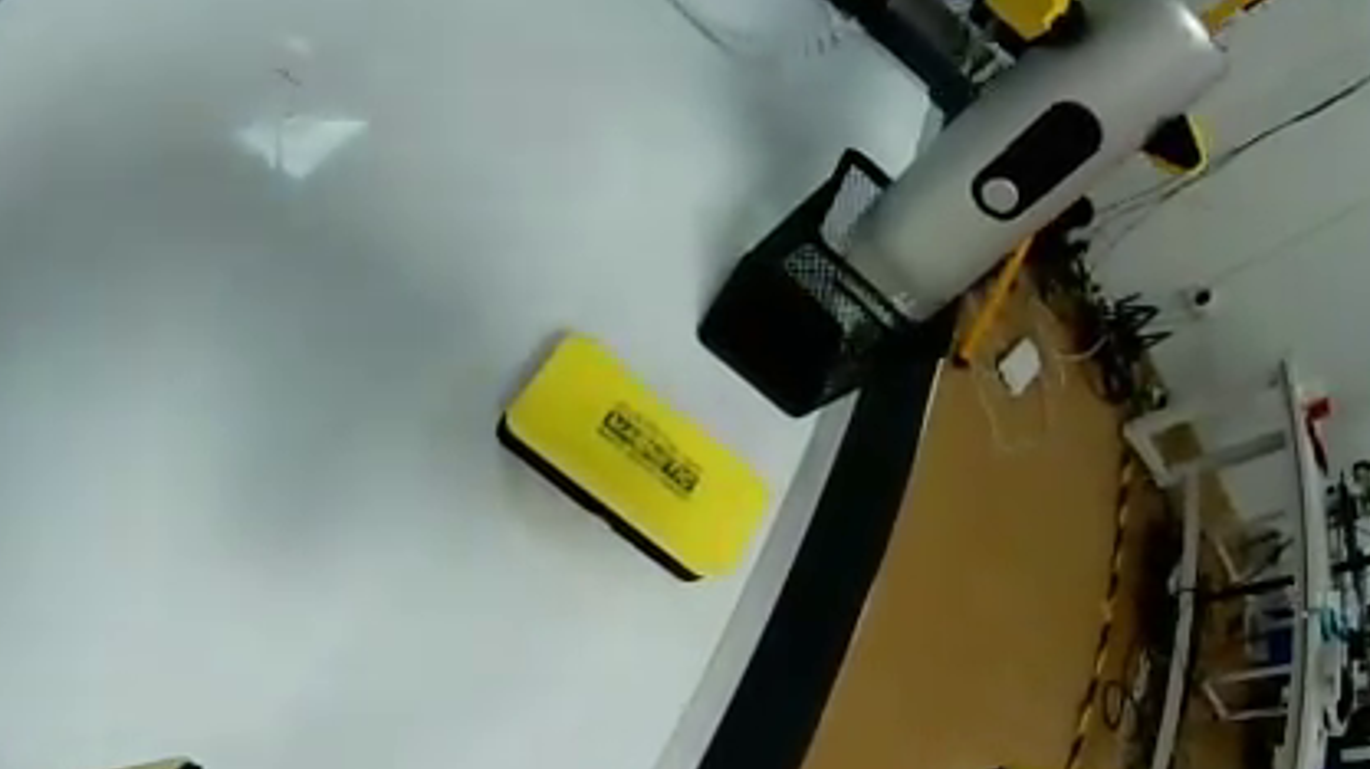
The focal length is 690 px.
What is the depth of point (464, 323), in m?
0.29
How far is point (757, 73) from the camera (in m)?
0.42
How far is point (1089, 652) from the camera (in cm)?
158.1
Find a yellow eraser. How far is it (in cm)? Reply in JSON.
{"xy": [632, 461], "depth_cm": 27.1}
